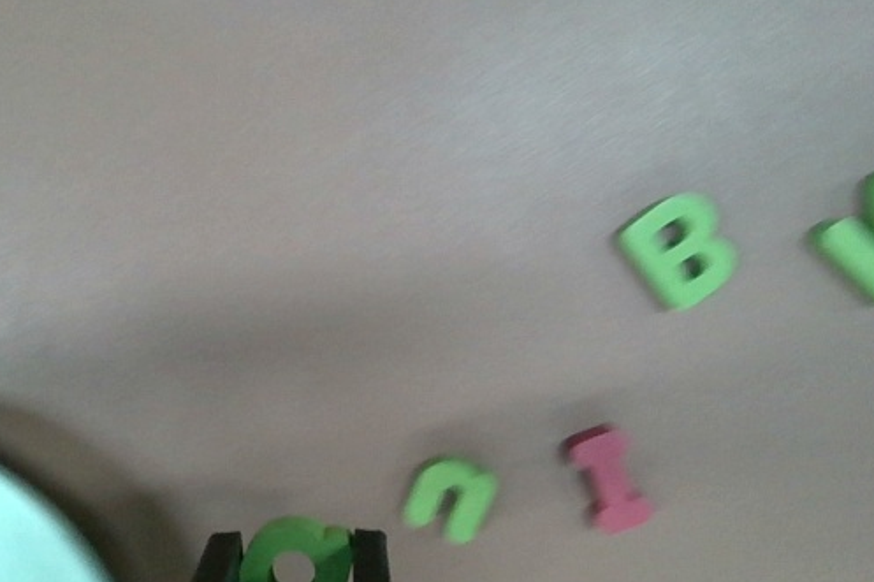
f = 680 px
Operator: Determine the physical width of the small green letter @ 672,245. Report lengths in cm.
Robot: 2.8 centimeters
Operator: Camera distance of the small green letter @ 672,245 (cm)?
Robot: 20.5 centimeters
